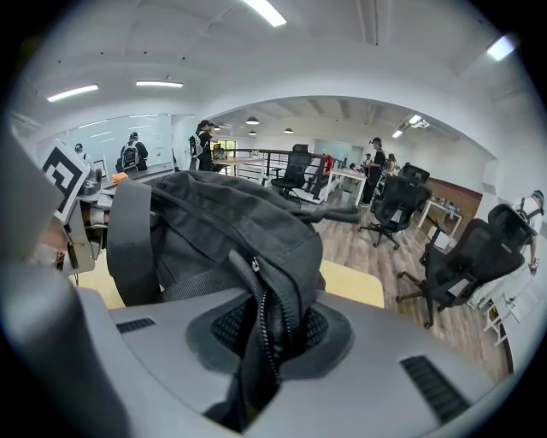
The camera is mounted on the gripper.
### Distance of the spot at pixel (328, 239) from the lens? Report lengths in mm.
1611

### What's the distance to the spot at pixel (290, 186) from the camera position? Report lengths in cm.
216.4

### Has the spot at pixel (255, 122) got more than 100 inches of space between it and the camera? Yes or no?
yes

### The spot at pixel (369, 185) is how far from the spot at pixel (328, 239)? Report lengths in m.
2.153

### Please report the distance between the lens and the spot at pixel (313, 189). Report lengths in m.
2.770

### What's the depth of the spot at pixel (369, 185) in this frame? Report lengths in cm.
262.3

